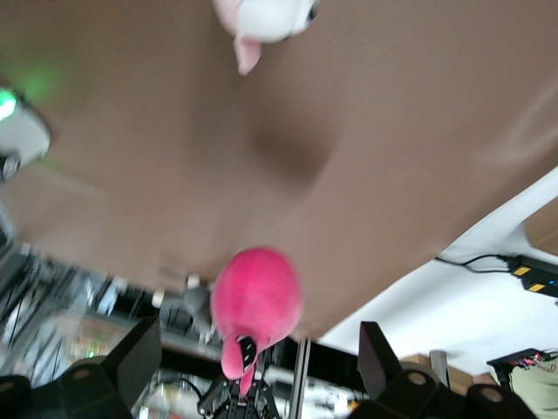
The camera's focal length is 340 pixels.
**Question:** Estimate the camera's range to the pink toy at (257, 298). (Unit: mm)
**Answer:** Approximately 412 mm

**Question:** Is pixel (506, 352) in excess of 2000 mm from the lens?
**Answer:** No

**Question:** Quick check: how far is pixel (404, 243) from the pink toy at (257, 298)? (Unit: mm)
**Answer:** Approximately 532 mm

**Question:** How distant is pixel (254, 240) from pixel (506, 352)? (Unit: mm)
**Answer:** Approximately 1000 mm

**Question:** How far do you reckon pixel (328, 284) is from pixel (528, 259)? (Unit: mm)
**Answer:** Approximately 515 mm

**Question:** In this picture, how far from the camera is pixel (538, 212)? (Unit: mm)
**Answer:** Approximately 687 mm

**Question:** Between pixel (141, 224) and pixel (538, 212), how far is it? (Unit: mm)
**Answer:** Approximately 969 mm

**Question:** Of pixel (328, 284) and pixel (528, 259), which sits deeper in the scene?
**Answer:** Pixel (328, 284)

